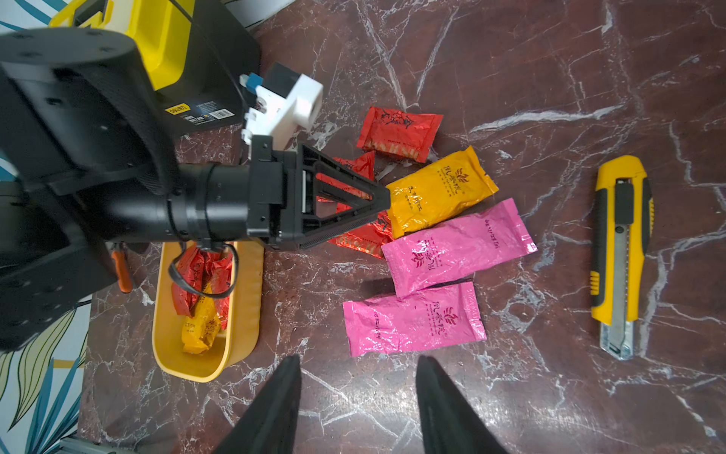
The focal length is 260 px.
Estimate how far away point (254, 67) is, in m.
0.45
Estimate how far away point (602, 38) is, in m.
0.26
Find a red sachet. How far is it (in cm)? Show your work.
Location: (397, 133)
Opposite edges: (394, 154), (404, 112)
Size in the image = √((404 - 394)² + (154 - 112)²) = 43 px
Real size ≈ 5.0 cm
Distance from the camera = focal length × real size / size in the image = 260 × 5.0 / 43 = 30.2 cm
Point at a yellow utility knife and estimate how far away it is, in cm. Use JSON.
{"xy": [624, 199], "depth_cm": 21.5}
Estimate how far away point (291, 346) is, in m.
0.35
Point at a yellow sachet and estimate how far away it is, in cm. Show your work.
Location: (432, 194)
Opposite edges: (389, 216), (483, 169)
Size in the image = √((483 - 389)² + (216 - 169)²) = 105 px
Real size ≈ 10.8 cm
Distance from the camera = focal length × real size / size in the image = 260 × 10.8 / 105 = 26.7 cm
